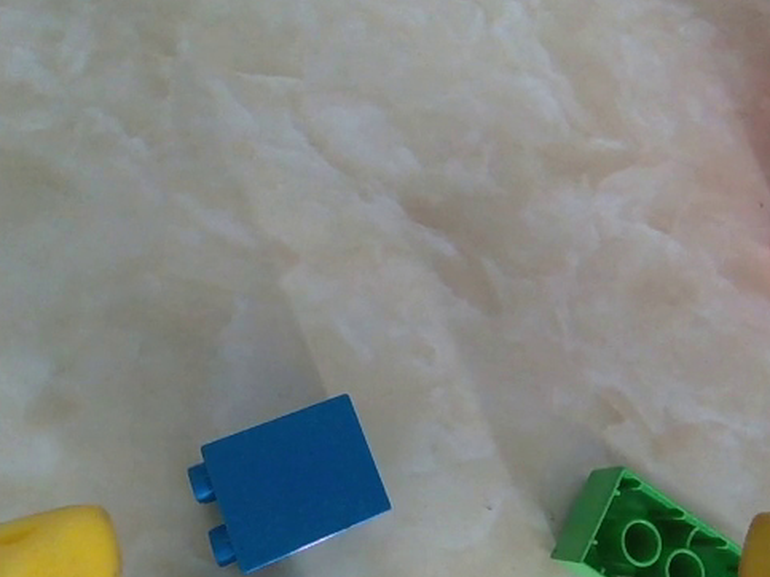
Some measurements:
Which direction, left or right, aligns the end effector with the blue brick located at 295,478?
left
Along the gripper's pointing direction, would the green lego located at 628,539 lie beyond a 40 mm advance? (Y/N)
Y.
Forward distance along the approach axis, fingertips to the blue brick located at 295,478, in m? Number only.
0.050
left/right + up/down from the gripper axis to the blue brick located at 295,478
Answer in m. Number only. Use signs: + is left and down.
[0.033, 0.032]
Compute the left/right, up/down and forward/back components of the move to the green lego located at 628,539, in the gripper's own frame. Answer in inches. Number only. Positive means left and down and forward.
[-2.4, 2.9, 2.8]
